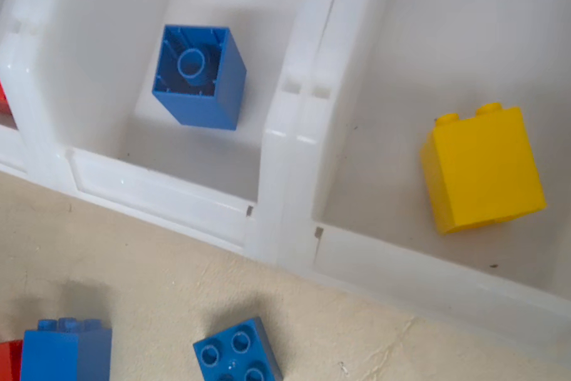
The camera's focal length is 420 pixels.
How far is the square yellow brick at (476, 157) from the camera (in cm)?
15.7
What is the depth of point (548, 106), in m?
0.191
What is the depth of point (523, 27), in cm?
19.7
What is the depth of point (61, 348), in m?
0.212
